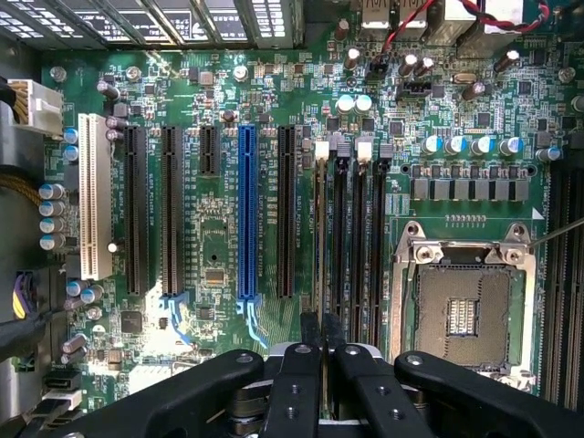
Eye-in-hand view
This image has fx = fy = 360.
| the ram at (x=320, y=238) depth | 19.0 centimeters |
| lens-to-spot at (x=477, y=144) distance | 18.3 centimeters |
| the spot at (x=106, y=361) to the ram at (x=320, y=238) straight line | 14.2 centimeters |
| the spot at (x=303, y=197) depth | 19.5 centimeters |
